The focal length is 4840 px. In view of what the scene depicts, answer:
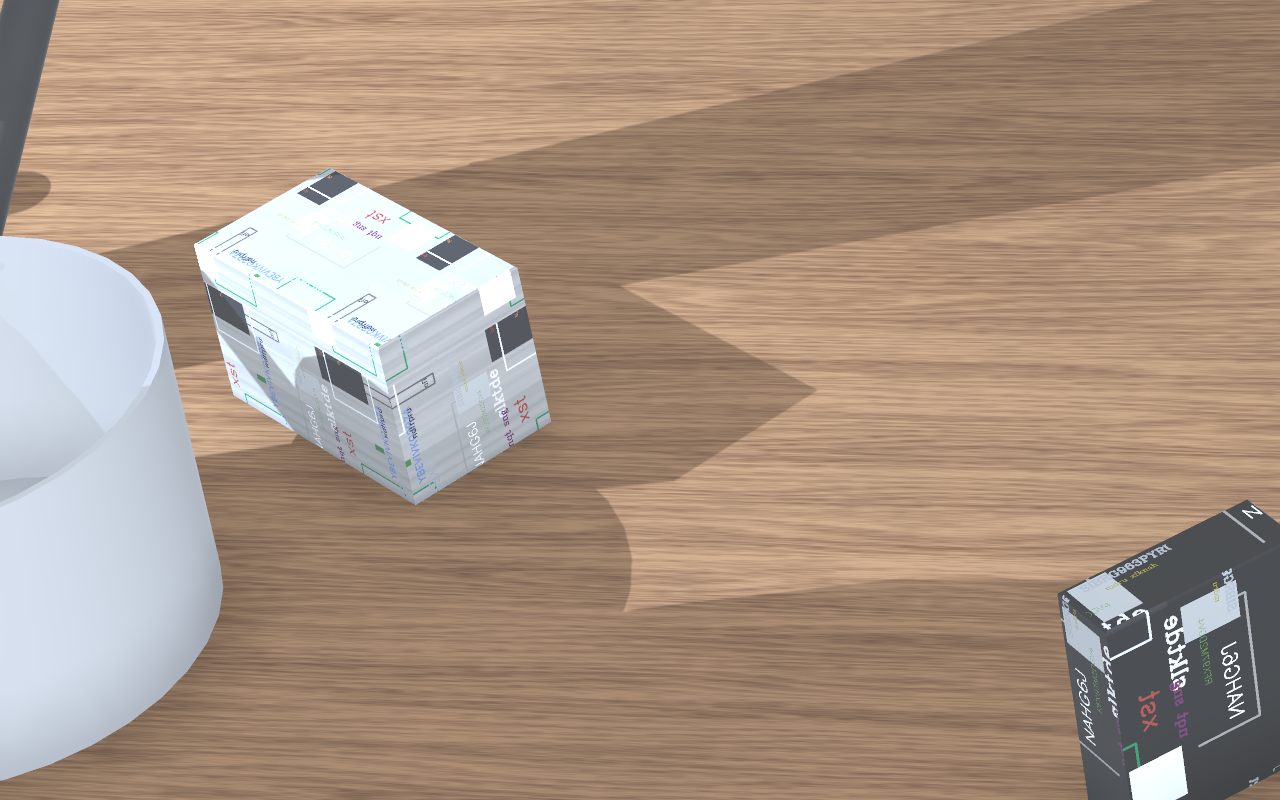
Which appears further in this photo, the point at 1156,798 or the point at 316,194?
the point at 316,194

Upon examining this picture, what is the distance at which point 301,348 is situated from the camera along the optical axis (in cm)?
188.3

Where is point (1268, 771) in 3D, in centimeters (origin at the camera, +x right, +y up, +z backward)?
(21.4, -12.7, -165.2)

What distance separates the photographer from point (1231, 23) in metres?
2.063

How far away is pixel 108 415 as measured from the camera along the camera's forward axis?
1.890 metres

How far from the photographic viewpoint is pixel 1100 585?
1606 mm

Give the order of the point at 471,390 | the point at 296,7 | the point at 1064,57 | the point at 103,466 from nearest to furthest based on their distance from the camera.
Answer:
the point at 103,466, the point at 471,390, the point at 1064,57, the point at 296,7

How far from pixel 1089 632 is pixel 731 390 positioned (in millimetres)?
334

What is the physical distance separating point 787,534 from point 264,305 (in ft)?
0.762

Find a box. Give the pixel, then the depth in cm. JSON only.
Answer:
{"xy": [374, 334], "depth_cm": 183.8}

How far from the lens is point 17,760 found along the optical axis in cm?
177.0

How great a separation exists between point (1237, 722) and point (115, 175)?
679mm

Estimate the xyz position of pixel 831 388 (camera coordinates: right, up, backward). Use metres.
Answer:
(0.075, 0.004, -1.890)

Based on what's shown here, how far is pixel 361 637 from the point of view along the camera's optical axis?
1808 mm

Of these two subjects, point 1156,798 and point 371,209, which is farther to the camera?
point 371,209

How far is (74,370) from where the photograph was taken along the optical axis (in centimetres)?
188.6

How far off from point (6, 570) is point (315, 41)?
1.690 ft

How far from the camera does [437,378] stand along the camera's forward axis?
6.086 feet
